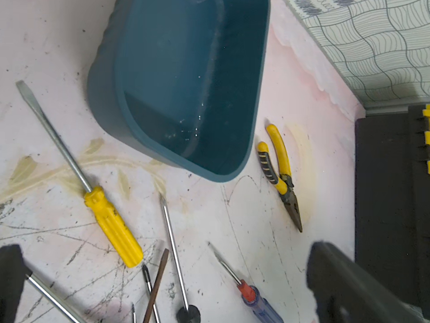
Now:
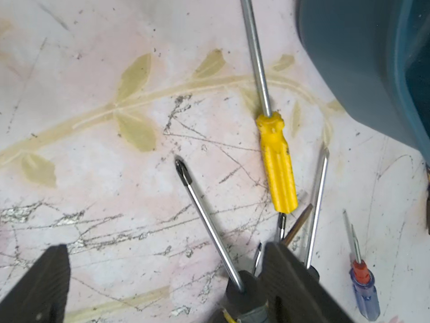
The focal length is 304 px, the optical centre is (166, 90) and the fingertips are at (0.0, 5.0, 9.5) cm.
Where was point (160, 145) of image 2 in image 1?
out of view
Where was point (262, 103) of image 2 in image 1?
[83, 184]
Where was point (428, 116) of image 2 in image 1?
[239, 143]
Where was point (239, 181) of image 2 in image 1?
[89, 255]
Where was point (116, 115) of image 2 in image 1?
out of view
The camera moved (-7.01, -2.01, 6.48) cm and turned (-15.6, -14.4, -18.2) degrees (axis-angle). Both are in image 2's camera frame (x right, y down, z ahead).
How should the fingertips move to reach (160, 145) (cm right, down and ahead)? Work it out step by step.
Match in image 1: out of view, so can't triangulate
Depth ~ 16.7 cm
Right of the camera ~ -0.3 cm
Down from the camera ~ 2.8 cm
Offset = (right, down, depth) - fingertips = (-0.3, 2.8, 16.7) - (0.0, 5.0, 9.5) = (-0.3, -2.2, 7.2) cm
If I closed now, would that point be between the fingertips? no
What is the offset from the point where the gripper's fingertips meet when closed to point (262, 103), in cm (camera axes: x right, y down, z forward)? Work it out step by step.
Match in image 1: (83, 184)
Lens distortion: small
Without the rotation = (83, 184) rotated by (15.6, 14.4, 18.2) degrees = (152, 81)
Disparity in x = 152 - 262 = -110 px
Pixels from centre = 152 - 166 = -14 px
Depth = (focal length * move right - pixels from centre * move ahead) / disparity = (304 * (-7.01) - (-14) * 6.48) / (-110) = (-2131.04 - (-90.72)) / (-110) = -2040.32 / (-110) = 18.5 cm
Right of the camera = (x - centre x) * depth / focal length = (262 - 166) * 18.5 / 304 = 5.8 cm
Down from the camera = (y - centre y) * depth / focal length = (103 - 90) * 18.5 / 304 = 0.8 cm
Offset = (right, down, depth) - fingertips = (5.8, 0.8, 18.5) - (0.0, 5.0, 9.5) = (5.8, -4.2, 9.0) cm
If I closed now, would that point be between the fingertips? no
